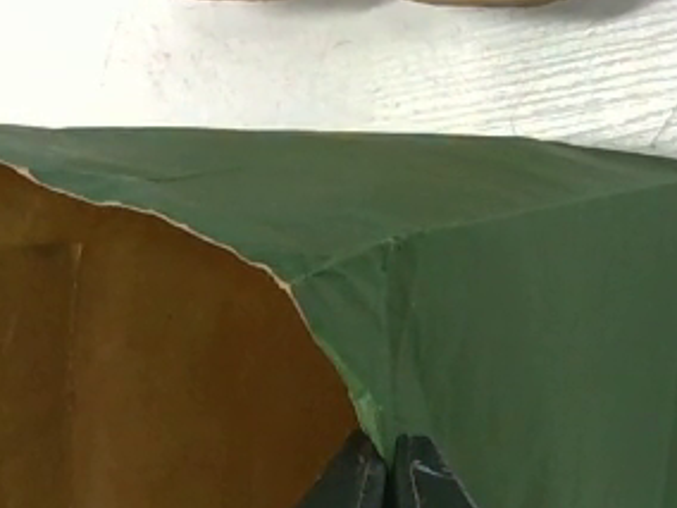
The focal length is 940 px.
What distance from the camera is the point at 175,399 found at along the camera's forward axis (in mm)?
262

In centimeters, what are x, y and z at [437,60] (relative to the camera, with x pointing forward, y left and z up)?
(40.4, -4.2, 8.1)

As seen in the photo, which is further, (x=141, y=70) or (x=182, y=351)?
(x=141, y=70)

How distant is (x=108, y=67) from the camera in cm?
50.3

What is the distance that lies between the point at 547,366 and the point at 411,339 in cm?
6.2

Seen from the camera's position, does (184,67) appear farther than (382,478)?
Yes

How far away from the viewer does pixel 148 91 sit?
490 mm

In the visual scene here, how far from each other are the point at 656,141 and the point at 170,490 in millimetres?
223

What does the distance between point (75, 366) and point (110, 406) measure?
1.7cm

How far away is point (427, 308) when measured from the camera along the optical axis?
157mm

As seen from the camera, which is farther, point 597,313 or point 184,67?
point 184,67

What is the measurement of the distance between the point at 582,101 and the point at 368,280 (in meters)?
0.258

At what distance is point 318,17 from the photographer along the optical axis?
1.421 feet

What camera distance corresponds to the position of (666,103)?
1.167 feet

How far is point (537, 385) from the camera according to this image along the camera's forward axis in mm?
198

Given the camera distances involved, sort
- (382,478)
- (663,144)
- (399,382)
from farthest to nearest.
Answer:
(663,144), (399,382), (382,478)

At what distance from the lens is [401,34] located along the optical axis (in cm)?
41.2

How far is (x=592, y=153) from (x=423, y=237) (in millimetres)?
196

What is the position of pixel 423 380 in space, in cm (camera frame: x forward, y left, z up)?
(15.5, -1.4, -2.1)

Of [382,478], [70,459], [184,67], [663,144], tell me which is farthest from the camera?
[184,67]

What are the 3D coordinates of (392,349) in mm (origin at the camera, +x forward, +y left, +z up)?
(142, -8, -15)

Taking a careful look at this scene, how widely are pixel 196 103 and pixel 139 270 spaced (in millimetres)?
245

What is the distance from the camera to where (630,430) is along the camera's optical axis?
0.264m
